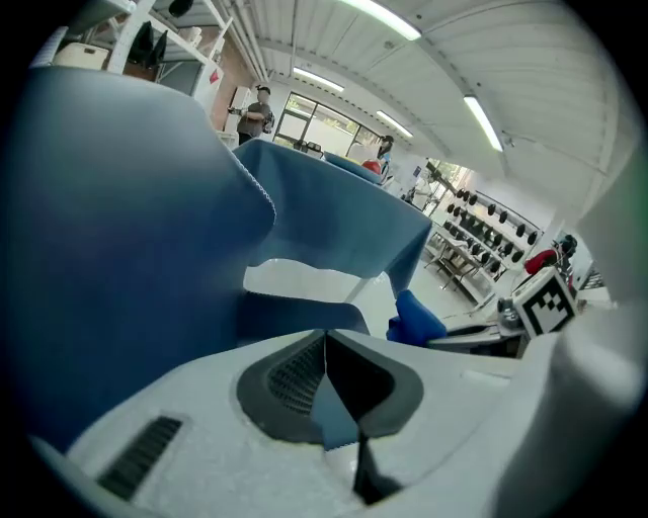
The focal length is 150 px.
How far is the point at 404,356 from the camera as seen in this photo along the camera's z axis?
0.06m

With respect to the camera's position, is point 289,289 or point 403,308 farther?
point 289,289

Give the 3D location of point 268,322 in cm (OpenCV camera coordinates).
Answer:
(-13.7, 16.6, 35.4)

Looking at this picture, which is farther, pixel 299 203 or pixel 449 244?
pixel 449 244

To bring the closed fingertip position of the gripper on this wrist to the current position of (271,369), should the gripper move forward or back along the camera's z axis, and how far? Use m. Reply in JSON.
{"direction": "back", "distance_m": 0.052}

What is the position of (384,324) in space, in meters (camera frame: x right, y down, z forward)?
(0.482, 0.545, 1.114)

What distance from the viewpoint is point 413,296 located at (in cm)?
20.5

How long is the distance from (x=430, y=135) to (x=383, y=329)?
5.31m

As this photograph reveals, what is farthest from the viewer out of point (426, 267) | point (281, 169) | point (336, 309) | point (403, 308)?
point (426, 267)

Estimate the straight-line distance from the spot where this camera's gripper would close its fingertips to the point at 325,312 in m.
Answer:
0.37

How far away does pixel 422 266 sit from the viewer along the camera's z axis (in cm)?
266.2

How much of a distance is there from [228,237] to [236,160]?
4.57 inches

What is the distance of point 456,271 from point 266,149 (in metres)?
3.18

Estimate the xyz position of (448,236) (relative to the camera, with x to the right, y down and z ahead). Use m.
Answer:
(2.506, -0.403, 2.579)

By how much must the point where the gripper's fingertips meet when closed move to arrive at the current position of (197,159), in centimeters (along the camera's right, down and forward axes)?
(-13.5, -15.2, 0.3)

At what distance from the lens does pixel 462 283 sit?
8.698 ft

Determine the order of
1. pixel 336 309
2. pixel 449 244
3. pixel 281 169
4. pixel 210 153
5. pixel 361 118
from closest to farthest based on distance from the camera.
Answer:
pixel 210 153 < pixel 281 169 < pixel 336 309 < pixel 449 244 < pixel 361 118

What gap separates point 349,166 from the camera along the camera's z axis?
1.469ft

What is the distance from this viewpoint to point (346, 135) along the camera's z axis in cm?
442.5

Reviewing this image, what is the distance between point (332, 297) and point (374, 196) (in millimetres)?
880

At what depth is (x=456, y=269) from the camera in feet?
7.39

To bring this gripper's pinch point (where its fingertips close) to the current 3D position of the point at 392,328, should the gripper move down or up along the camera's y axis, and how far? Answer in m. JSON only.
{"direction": "down", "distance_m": 0.059}

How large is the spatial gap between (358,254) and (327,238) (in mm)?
137

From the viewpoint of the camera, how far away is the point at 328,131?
4297 millimetres

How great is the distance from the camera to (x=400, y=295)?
214 mm

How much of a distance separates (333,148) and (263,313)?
582.5 cm

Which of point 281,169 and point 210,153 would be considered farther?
point 281,169
